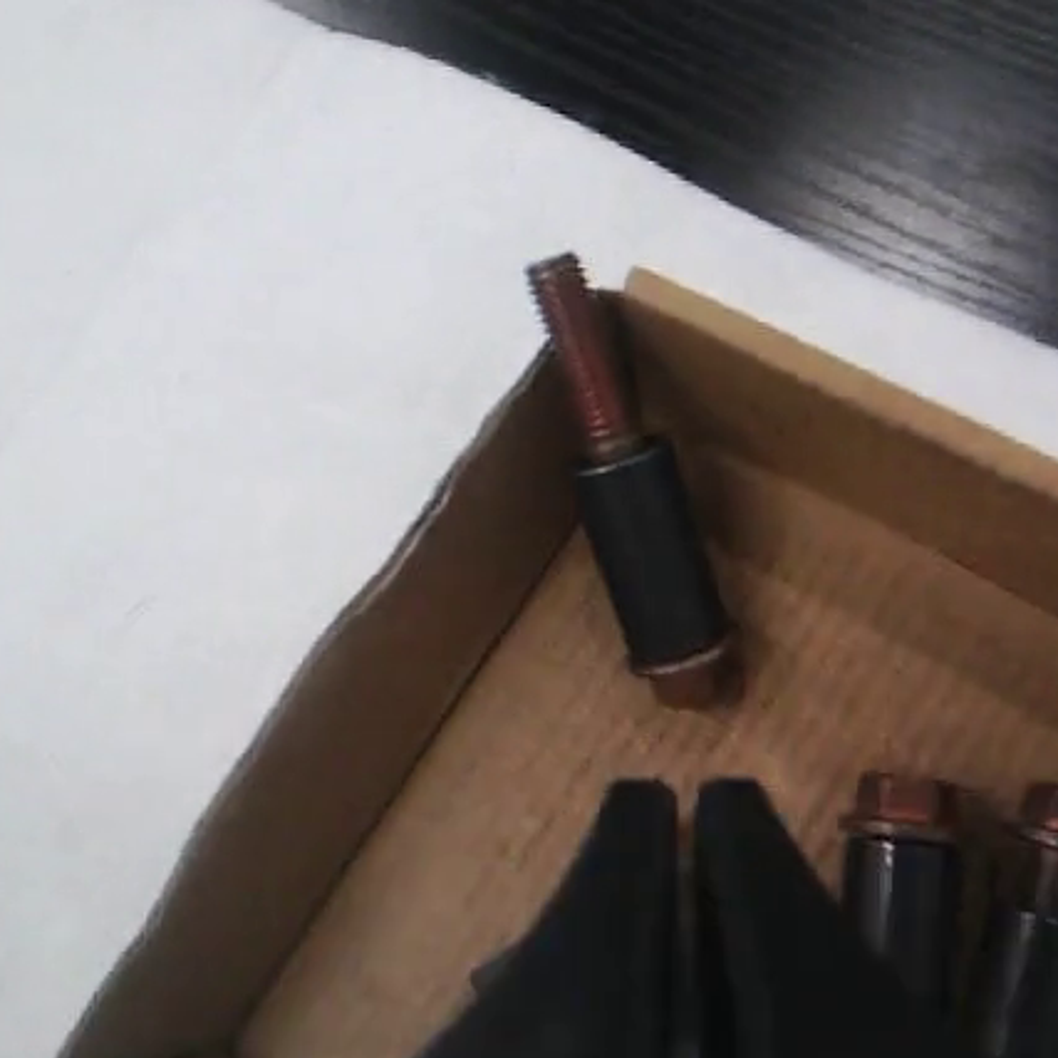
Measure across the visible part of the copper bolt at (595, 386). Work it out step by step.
True size: about 3.5 cm
Endpoints: (553, 259), (619, 457)
Size in the image = sqrt((619 - 553)^2 + (457 - 259)^2) = 209 px
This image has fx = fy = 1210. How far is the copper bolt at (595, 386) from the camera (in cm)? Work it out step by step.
Distance = focal length * true size / size in the image = 1210 * 3.5 / 209 = 20.3 cm
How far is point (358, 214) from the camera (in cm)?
26.0
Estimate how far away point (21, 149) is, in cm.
27.6
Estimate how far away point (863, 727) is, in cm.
21.5
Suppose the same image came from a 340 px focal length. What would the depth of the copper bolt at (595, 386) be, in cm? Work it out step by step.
Distance = focal length * true size / size in the image = 340 * 3.5 / 209 = 5.7 cm
